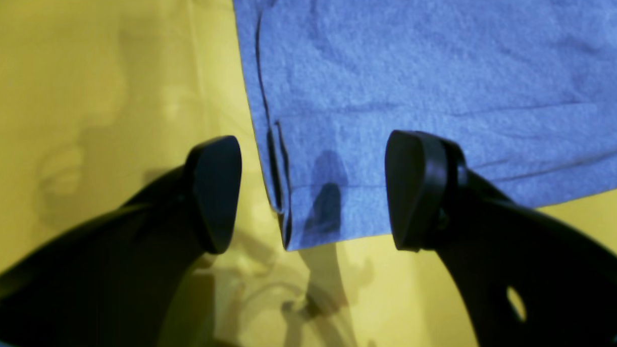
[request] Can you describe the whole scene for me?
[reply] A blue piece of fabric with visible folds or seams lies on a smooth yellow surface. Two dark, blurry gripper fingers reach in from the bottom corners, near the lower edge of the fabric. Soft shadows fall across the fabric and the surface around it.
[request] How far apart are the table at (x=92, y=90) and the spot at pixel (x=570, y=49) in real space, point to point? No need to be exact.
[reply] 407mm
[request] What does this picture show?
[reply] A robot gripper's two dark fingers are held over a piece of blue fabric lying on a yellow surface.
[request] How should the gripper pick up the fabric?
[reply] Pinch it gently by an edge.
[request] 100mm: is the point at (x=434, y=80) farther than that from the camera?
[reply] yes
[request] Depth estimate for the spot at pixel (x=570, y=49), please. No need to be exact.
[reply] 257mm
[request] Between the spot at pixel (x=550, y=18) and the table at (x=92, y=90), what's closest to the camera?
[reply] the table at (x=92, y=90)
